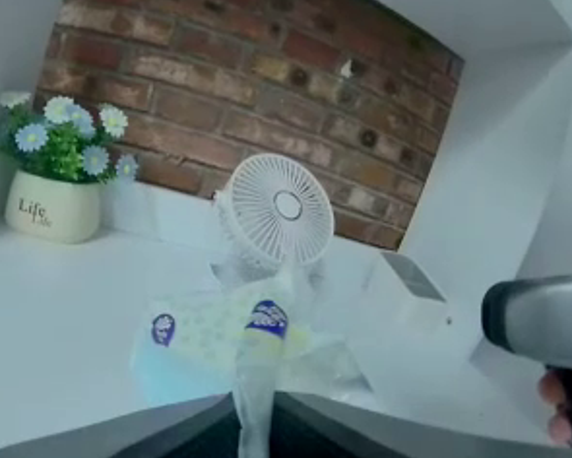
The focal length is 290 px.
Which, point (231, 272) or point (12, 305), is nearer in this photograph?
point (12, 305)

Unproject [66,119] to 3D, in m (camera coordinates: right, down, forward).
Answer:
(-0.242, -0.128, 0.271)

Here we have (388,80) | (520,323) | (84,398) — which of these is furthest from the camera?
(388,80)

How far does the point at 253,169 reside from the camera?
0.352 meters

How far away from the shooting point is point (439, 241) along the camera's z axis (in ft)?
1.661

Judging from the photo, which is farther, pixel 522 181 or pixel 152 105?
pixel 152 105

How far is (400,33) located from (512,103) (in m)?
0.264

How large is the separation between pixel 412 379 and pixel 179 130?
51.0cm

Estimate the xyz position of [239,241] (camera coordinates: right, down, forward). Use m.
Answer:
(-0.052, 0.014, 0.321)

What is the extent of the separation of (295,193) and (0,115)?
1.235ft

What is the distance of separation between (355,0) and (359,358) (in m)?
0.616

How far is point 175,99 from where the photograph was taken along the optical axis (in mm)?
463

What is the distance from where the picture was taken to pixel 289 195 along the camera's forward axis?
365 millimetres

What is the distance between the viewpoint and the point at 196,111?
479 mm

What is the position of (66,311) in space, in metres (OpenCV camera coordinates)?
(-0.194, 0.071, 0.213)

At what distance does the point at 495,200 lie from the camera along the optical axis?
417 mm

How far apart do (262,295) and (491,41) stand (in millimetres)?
597

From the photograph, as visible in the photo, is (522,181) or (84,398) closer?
(84,398)

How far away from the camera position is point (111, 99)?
0.432m

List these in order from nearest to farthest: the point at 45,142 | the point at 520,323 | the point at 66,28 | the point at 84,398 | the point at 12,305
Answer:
1. the point at 520,323
2. the point at 84,398
3. the point at 12,305
4. the point at 45,142
5. the point at 66,28

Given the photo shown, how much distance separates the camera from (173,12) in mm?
419

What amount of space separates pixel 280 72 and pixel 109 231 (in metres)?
0.394

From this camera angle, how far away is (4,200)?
30.0cm
